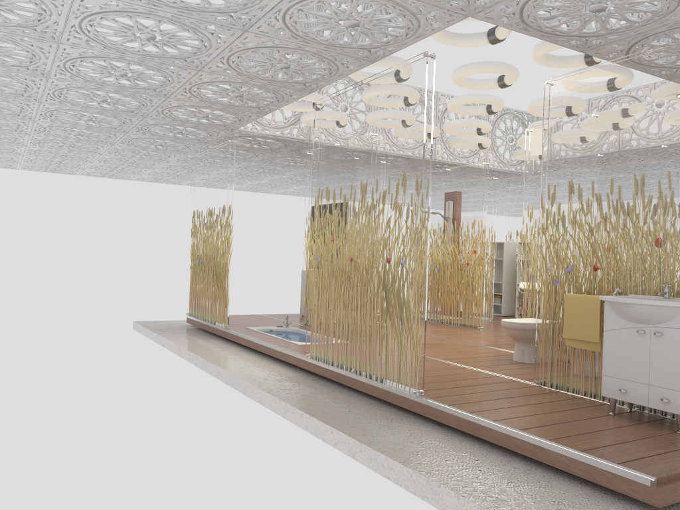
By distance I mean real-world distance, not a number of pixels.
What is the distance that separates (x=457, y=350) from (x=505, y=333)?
2.29m

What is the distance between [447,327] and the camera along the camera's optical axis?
9363 mm

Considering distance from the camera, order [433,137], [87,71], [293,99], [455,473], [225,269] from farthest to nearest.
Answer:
[433,137] → [225,269] → [293,99] → [87,71] → [455,473]

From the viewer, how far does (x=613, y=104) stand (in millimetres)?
4471

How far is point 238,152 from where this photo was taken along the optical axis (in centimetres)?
1018

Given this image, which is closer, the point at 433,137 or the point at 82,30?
the point at 82,30

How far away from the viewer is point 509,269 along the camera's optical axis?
11670mm

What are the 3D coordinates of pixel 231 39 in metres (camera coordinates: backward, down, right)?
(-4.85, -1.78, -0.89)

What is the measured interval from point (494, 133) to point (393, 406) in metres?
7.56

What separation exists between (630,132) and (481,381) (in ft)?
7.64

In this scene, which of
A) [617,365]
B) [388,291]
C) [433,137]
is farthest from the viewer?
[433,137]

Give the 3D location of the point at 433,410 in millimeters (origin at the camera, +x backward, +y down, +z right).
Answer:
(-4256, 1121, 679)

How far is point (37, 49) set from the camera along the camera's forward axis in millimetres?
5270

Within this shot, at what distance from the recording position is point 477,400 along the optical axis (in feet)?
14.4

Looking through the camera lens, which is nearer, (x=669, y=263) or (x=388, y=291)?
(x=669, y=263)

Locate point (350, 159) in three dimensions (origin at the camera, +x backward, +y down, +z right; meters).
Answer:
(-5.34, -0.86, 0.10)

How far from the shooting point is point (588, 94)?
15.3 feet

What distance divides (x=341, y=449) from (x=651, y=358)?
2.12 metres

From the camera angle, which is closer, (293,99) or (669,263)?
(669,263)

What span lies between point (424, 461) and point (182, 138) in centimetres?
702

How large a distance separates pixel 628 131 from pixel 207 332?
6520 mm

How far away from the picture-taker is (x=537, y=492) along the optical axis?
3.07 m

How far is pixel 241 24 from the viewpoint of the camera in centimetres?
454
